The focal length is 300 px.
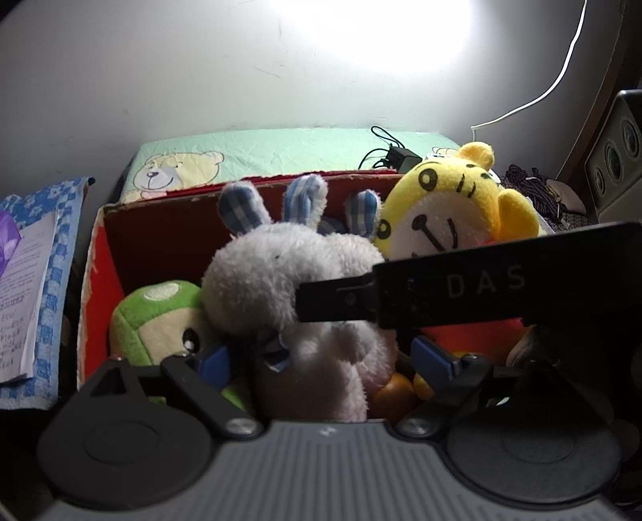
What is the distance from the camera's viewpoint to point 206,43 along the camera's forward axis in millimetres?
394

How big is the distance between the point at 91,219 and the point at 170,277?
1.795 ft

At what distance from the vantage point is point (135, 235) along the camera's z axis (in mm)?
177

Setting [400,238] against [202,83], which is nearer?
[400,238]

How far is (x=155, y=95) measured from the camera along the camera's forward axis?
1.396ft

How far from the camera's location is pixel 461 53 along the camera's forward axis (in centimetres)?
57.2

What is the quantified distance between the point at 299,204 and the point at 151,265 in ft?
0.404

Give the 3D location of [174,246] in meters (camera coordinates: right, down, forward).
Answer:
(-0.116, -0.015, 0.199)

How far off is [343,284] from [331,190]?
0.431ft

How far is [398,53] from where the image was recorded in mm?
538

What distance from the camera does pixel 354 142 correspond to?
23.75 inches

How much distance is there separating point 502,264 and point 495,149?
3.533 feet

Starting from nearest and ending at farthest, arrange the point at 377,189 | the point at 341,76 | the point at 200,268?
the point at 200,268, the point at 377,189, the point at 341,76

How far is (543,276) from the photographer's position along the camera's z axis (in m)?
0.056

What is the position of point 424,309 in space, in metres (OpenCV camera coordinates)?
(0.025, 0.012, 0.077)

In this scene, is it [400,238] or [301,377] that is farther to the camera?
[400,238]

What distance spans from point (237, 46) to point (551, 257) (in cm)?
59.3

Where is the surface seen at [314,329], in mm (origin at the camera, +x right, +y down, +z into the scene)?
(-8, 29, 137)

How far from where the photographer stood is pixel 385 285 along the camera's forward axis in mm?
84

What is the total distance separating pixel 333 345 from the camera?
137 millimetres

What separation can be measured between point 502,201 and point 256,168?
0.392 m

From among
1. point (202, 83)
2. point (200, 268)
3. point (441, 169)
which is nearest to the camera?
point (441, 169)
